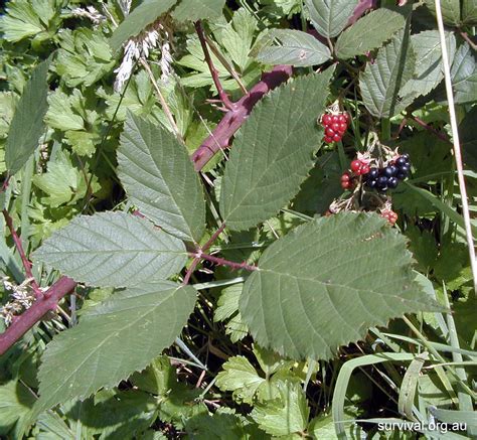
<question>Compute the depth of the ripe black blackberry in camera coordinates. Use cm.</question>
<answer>Roughly 35.7 centimeters from the viewpoint.</answer>
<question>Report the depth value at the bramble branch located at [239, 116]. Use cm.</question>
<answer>Roughly 39.2 centimeters.</answer>
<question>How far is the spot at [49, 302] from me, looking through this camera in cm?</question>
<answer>Roughly 35.2 centimeters.</answer>
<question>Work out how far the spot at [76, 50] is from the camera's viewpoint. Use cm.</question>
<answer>That's 50.0 centimeters.</answer>
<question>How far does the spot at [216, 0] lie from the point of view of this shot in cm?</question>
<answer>It's about 34.7 centimeters away.</answer>
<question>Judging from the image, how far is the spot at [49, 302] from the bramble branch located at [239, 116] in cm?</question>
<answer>~12.2 centimeters</answer>
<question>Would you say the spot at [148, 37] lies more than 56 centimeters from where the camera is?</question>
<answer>No</answer>
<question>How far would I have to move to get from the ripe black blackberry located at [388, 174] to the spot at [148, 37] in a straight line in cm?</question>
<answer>Around 12.0 centimeters.</answer>
